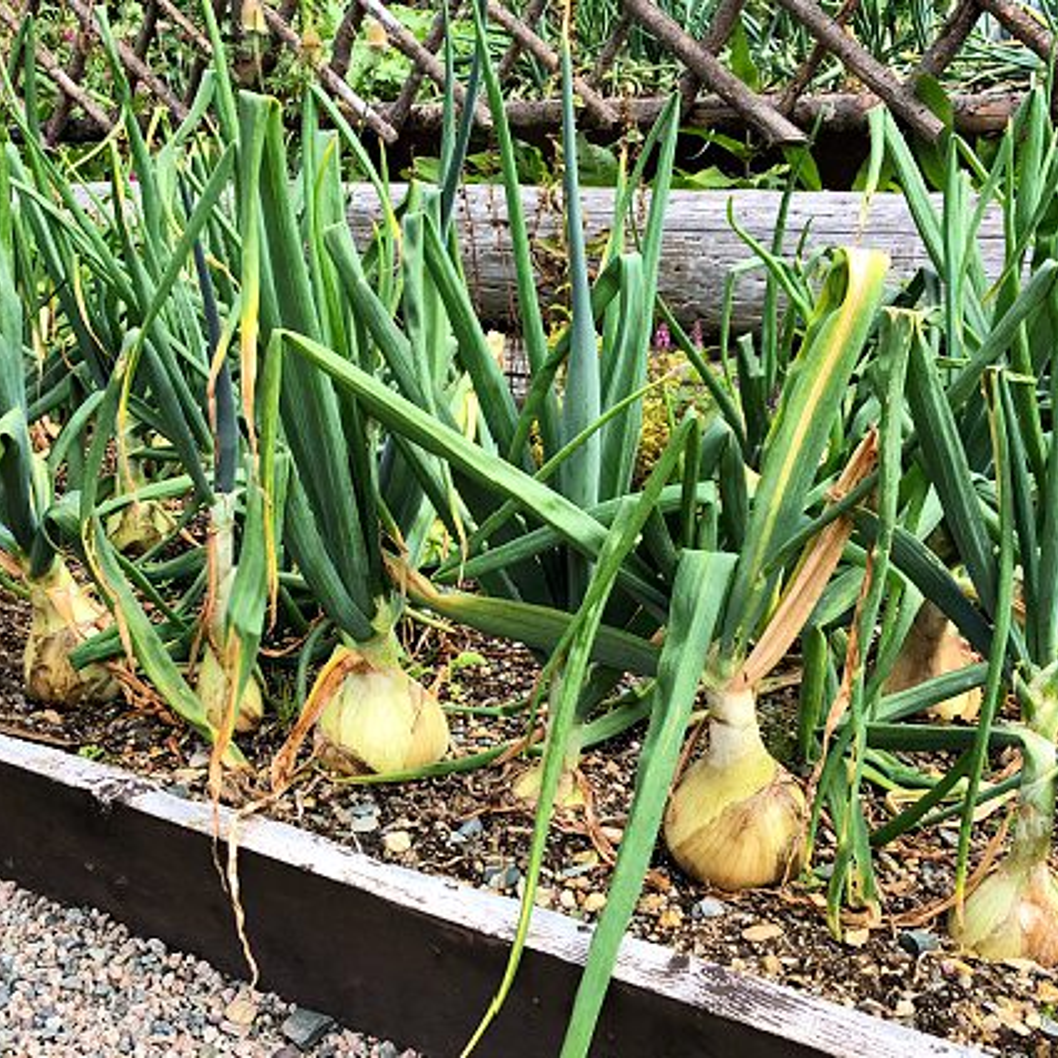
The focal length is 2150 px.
nearest pick (the wooden log at 683,235, the onion bulb at 735,805): the onion bulb
the onion bulb at 735,805 real width: 0.09 m
distance the wooden log at 683,235 to the onion bulb at 735,805: 1.37 m
physical length of the onion bulb at 735,805: 0.12 m
